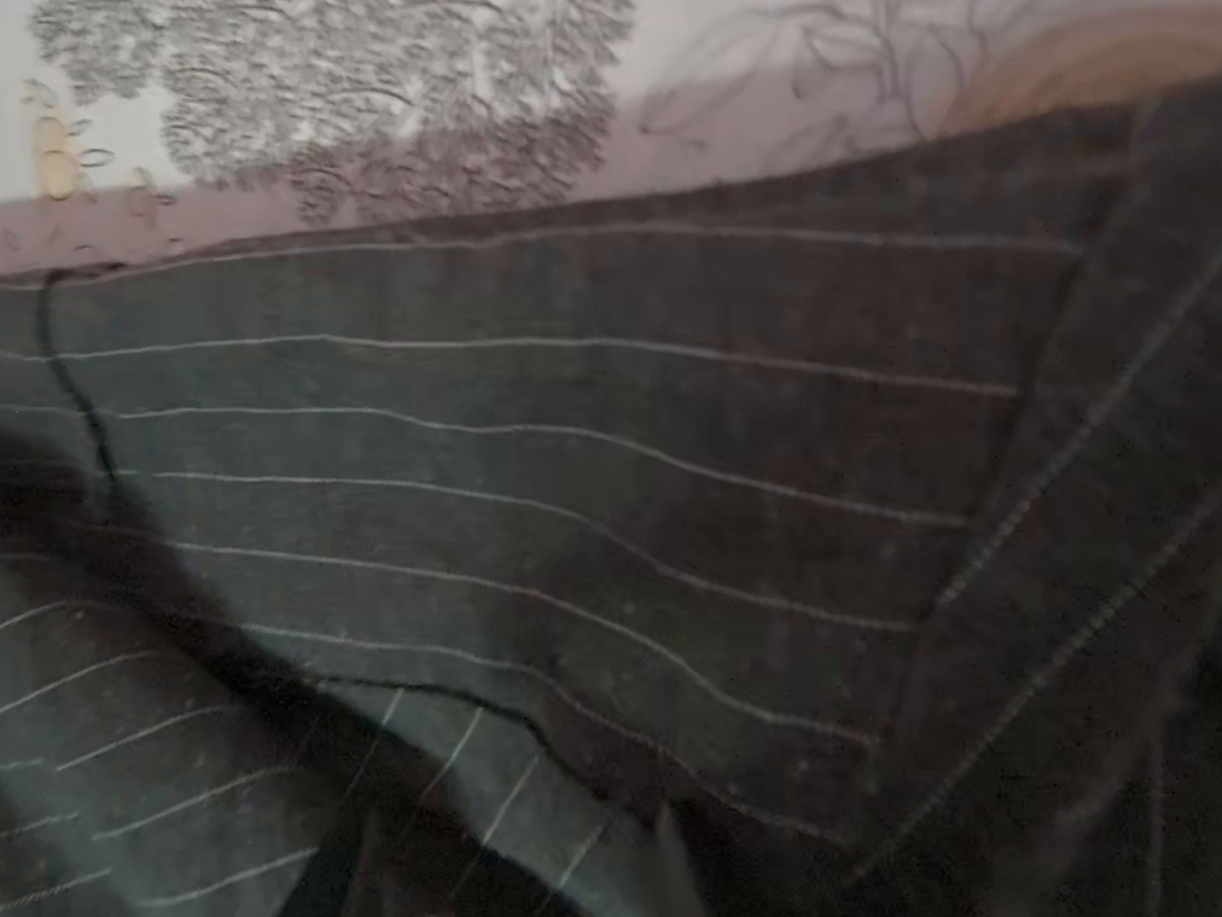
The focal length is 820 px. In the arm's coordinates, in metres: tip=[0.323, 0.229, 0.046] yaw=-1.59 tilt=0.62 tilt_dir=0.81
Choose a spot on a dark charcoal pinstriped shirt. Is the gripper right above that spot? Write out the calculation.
Dark charcoal pinstriped shirt: pixel (1004, 509)
Where the gripper would land: (571, 785)
Gap right in the picture ~ 0.048 m
Gap up in the picture ~ 0.042 m
Picture right, in the arm's axes = (cos(yaw), sin(yaw)) = (cos(-1.59), sin(-1.59)) = (-0.019, -1.000)
Picture up, in the arm's axes = (-sin(yaw), cos(yaw)) = (1.000, -0.019)
Move = gap right * picture right + gap up * picture up = 0.048 * (-0.019, -1.000) + 0.042 * (1.000, -0.019) = (0.041, -0.049) m
Target = tip + move = (0.323, 0.229) + (0.041, -0.049) = (0.364, 0.180) m
Distance to move = sqrt(0.041**2 + (-0.049)**2) = 0.064 m
Lined up (within 0.02 m)? 0.064 >= 0.02, so no
